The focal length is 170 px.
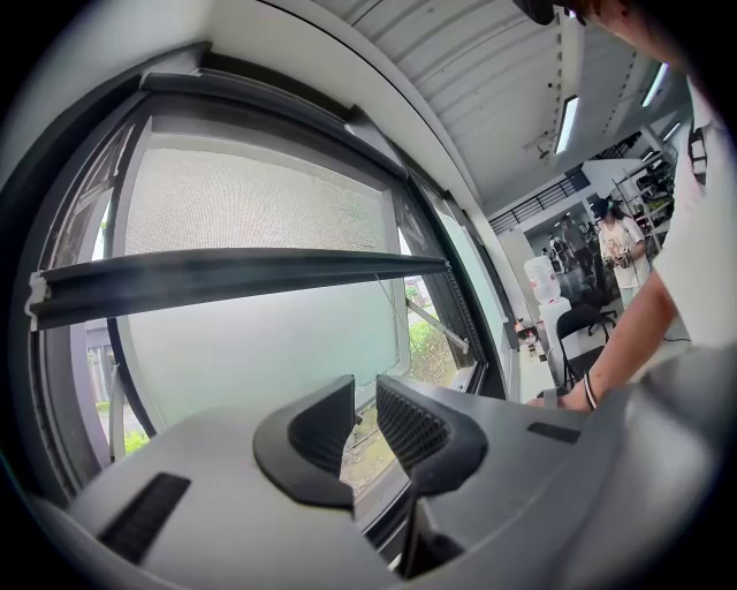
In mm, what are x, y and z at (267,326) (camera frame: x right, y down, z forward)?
(-217, 74, 352)

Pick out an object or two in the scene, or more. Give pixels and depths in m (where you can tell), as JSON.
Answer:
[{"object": "person", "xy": [622, 249]}, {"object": "bar", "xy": [229, 277]}, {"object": "blind fabric", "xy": [253, 195], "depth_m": 0.328}]

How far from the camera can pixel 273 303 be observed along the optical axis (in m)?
0.364

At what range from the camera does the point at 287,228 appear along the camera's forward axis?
0.393 meters

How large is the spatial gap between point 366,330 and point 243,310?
380mm

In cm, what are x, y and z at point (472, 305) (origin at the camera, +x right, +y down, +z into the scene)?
(36.7, 4.4, 54.3)

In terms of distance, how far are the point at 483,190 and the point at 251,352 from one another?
13.148 ft

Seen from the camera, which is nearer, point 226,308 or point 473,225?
point 226,308

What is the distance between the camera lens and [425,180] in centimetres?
174.0

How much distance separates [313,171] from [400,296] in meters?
0.540

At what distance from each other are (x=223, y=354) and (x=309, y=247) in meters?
0.319

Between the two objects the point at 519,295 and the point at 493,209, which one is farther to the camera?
the point at 493,209

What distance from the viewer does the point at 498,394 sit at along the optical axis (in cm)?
48.4

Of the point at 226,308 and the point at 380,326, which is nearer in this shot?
the point at 226,308

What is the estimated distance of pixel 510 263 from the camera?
237.9cm

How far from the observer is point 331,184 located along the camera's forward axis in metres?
0.492

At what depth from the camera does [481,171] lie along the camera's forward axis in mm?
2117

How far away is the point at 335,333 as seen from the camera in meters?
0.487
